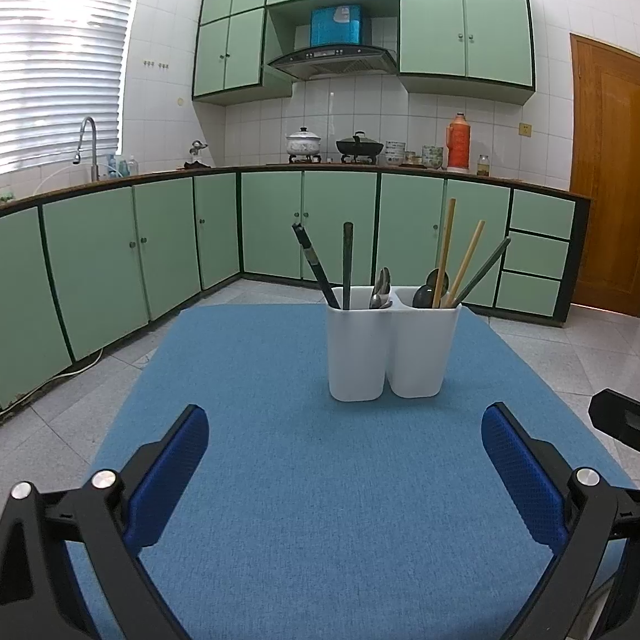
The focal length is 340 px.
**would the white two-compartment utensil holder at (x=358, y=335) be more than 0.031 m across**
yes

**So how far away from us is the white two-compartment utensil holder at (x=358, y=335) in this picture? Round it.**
14 in

